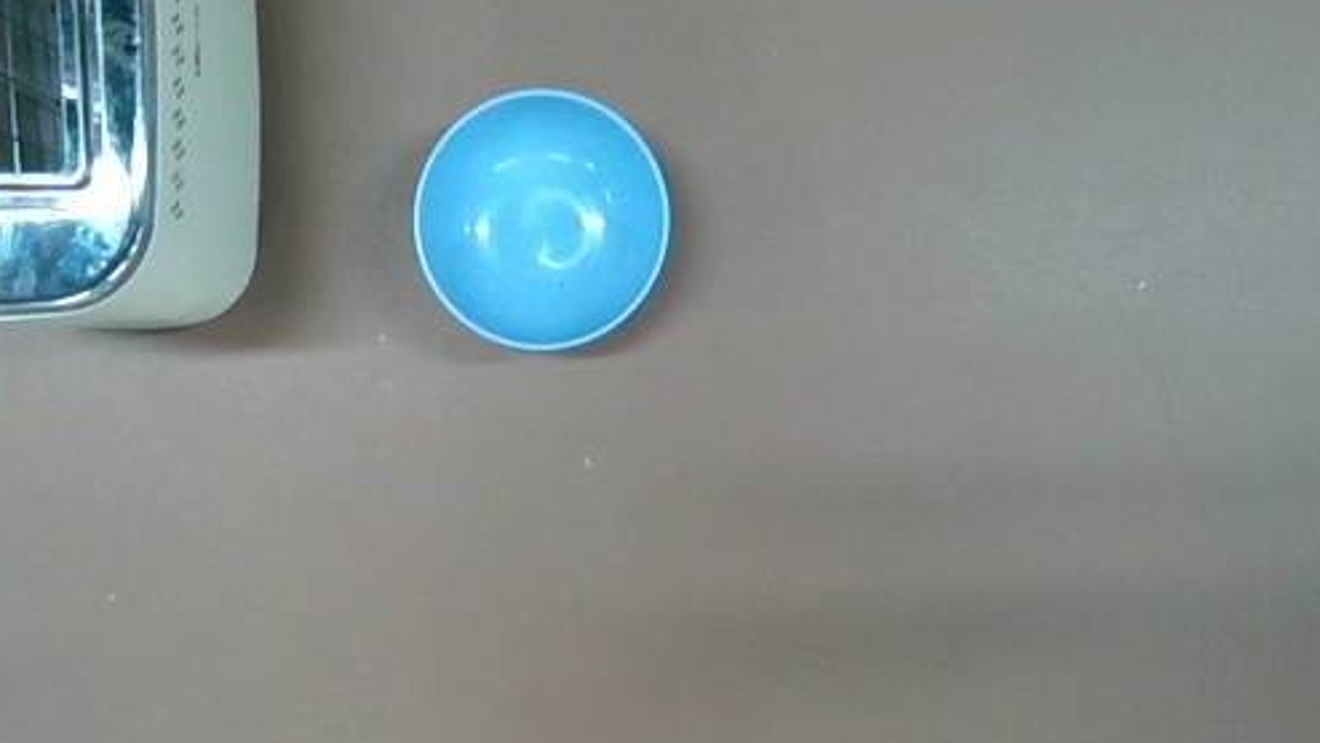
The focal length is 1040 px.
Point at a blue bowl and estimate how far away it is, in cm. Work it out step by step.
Position in the image: (543, 204)
Opposite edges: (542, 89), (542, 348)
Size in pixels = 348 - 89 = 259 px
Actual size ≈ 13.9 cm
Distance from the camera = focal length × actual size / size in pixels = 1040 × 13.9 / 259 = 55.8 cm
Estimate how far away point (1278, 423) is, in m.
0.617
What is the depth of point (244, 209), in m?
0.550
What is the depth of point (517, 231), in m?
0.587
